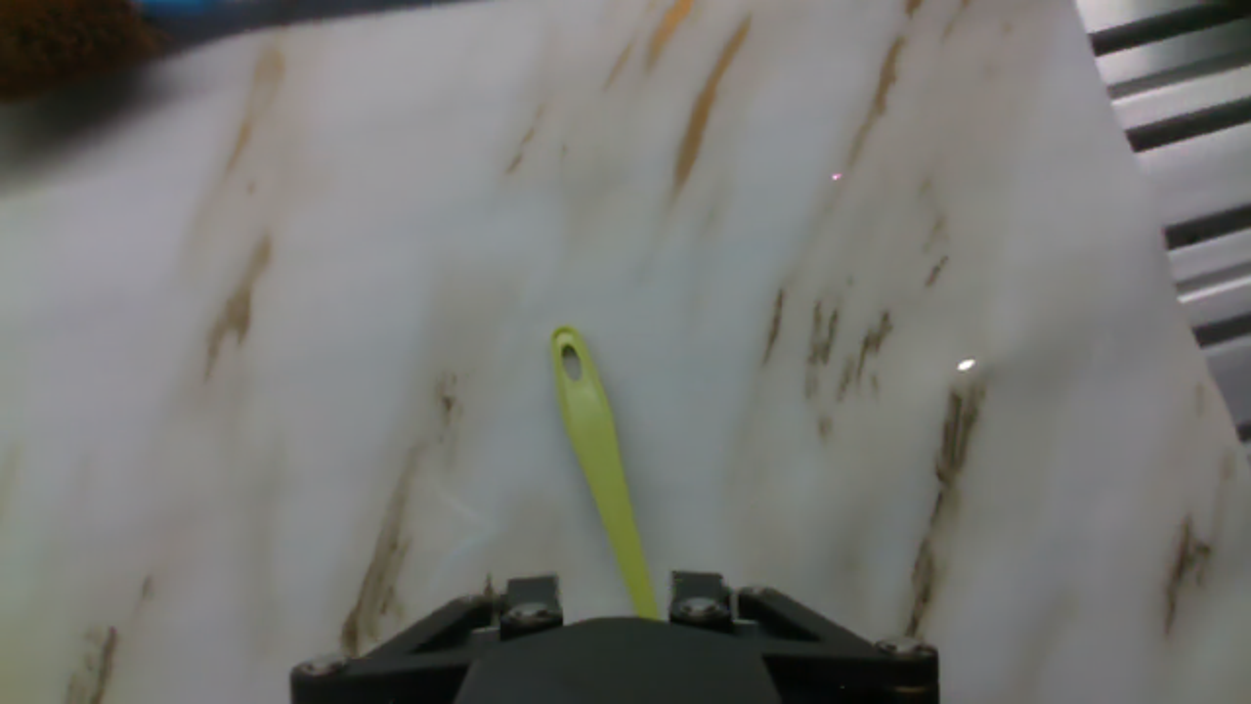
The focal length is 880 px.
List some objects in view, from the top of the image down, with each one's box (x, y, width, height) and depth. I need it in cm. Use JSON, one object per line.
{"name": "brown fuzzy object", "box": [0, 0, 162, 102], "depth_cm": 28.8}
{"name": "silver metal rack", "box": [1077, 0, 174, 450], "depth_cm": 33.8}
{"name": "yellow-green plastic utensil", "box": [551, 327, 108, 293], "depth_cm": 31.6}

